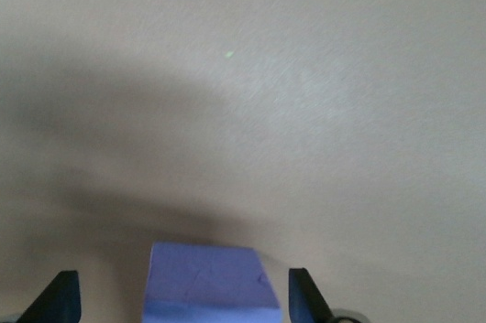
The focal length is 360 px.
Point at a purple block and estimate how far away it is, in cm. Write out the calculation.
Pixel: (211, 308)
Edges: (145, 302), (280, 310)
Size in the image = √((280 - 145)² + (310 - 302)²) = 135 px
Actual size ≈ 5.7 cm
Distance = focal length · actual size / size in the image = 360 · 5.7 / 135 = 15.2 cm
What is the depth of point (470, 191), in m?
0.207
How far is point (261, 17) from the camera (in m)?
0.184
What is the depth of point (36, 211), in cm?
19.1
